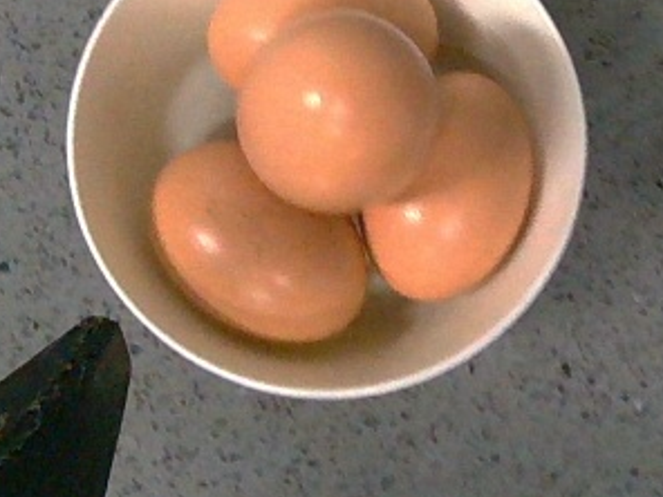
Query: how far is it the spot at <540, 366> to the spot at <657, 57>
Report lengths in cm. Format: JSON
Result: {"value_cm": 9.6}
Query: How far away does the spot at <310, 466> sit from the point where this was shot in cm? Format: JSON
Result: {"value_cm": 23.9}
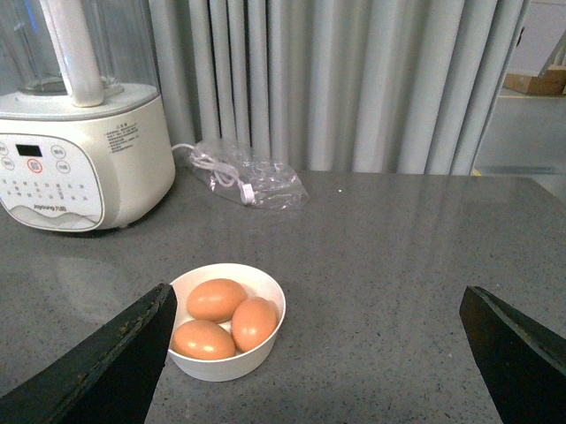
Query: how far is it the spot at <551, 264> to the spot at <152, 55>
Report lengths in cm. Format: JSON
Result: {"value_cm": 65.5}
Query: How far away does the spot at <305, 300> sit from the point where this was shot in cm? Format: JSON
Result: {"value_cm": 38.5}
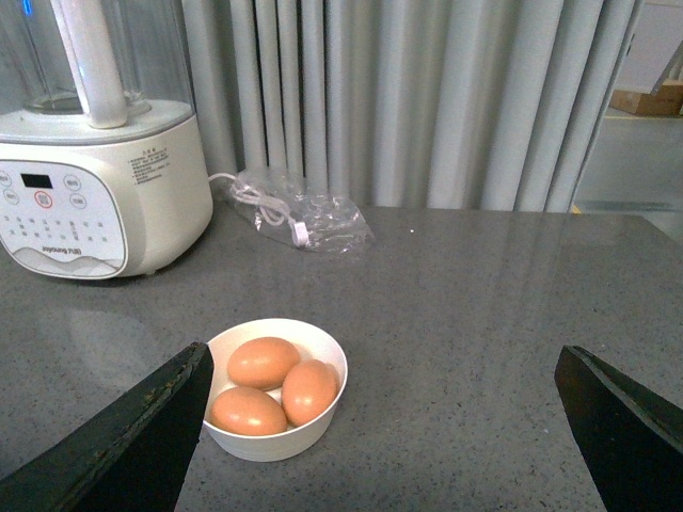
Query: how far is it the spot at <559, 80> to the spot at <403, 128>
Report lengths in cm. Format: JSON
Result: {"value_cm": 22.0}
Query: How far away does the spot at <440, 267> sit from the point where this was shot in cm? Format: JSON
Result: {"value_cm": 53.4}
